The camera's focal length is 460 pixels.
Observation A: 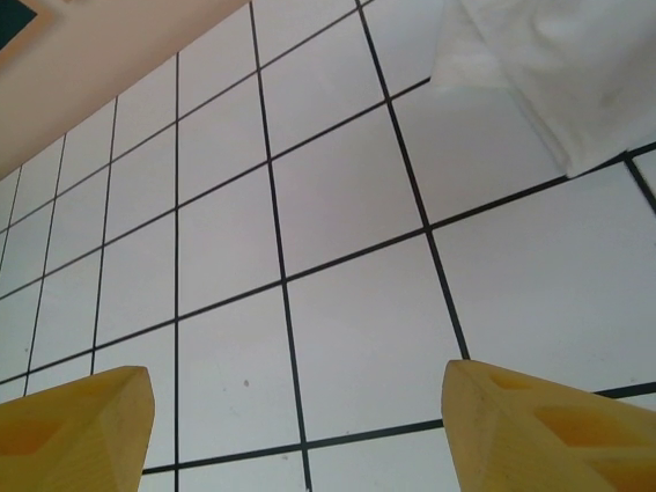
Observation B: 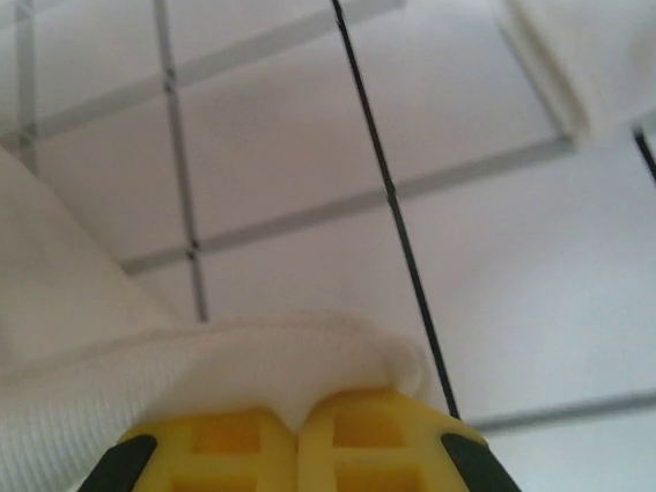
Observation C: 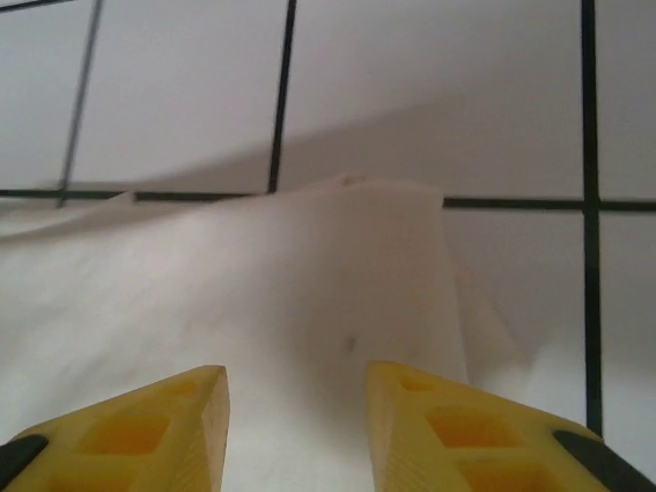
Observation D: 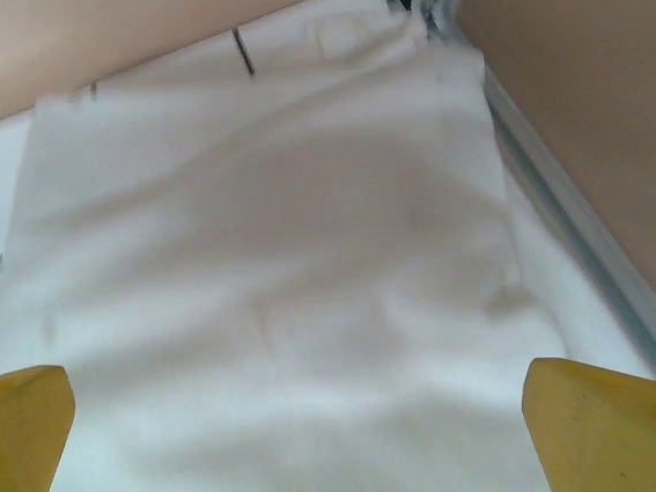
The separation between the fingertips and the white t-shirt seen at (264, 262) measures 0.121 metres.
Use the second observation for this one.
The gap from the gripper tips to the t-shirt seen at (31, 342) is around 0.193 metres.
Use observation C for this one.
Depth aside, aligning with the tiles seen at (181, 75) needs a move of 0.046 metres left and 0.041 metres up.
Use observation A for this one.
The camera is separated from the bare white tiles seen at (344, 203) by 0.300 metres.
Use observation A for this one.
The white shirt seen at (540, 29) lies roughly 0.235 metres from the fingertips.
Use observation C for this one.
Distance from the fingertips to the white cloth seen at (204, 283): 0.076 metres.
